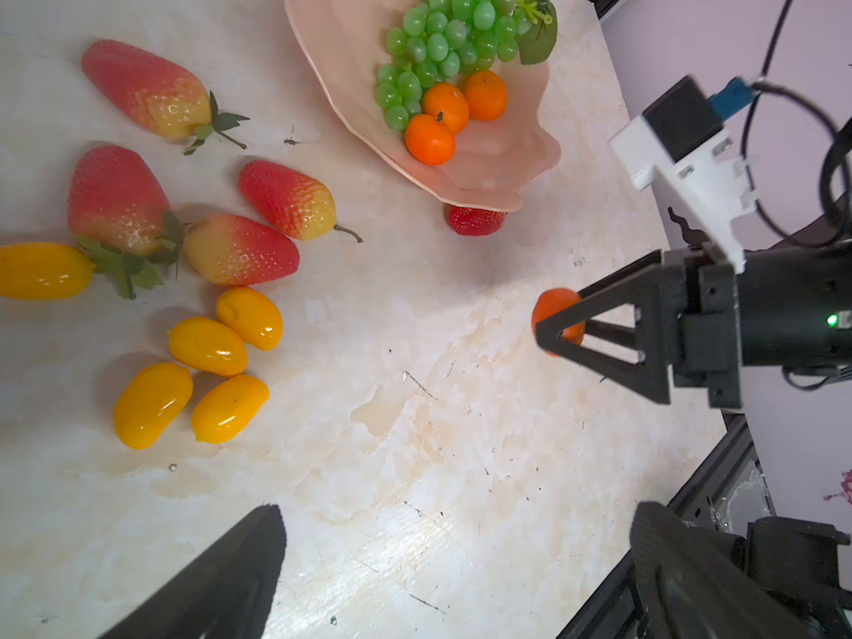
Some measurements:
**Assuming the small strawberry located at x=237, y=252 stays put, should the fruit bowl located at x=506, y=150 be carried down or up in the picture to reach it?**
Down

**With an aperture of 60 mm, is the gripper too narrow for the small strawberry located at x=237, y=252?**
No

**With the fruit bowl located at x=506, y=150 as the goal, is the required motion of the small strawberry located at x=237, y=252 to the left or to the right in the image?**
Right

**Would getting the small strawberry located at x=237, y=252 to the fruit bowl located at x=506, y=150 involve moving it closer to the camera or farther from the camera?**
Farther

